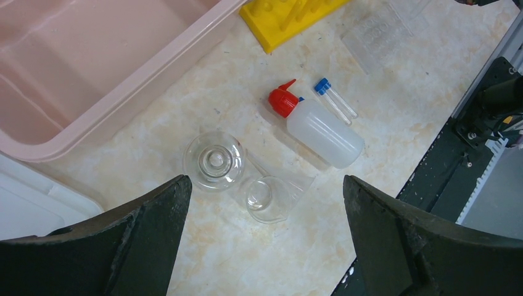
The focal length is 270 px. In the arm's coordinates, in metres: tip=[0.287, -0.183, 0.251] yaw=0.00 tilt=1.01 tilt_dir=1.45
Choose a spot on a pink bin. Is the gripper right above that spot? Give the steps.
Pink bin: pixel (95, 55)
Where the gripper would land: (234, 182)
Error right in the image: about -0.188 m
Error up in the image: about 0.167 m
Image right, in the arm's axes = (cos(yaw), sin(yaw)) = (cos(0.00), sin(0.00)) = (1.000, 0.000)
Image up, in the arm's axes = (-sin(yaw), cos(yaw)) = (0.000, 1.000)
Move = error right * image right + error up * image up = -0.188 * (1.000, 0.000) + 0.167 * (0.000, 1.000) = (-0.188, 0.167) m
Target = tip + move = (0.287, -0.183) + (-0.188, 0.167) = (0.099, -0.016) m
Length of the move = sqrt((-0.188)^2 + 0.167^2) = 0.251 m
Lined up (within 0.02 m)? 0.251 >= 0.02, so no
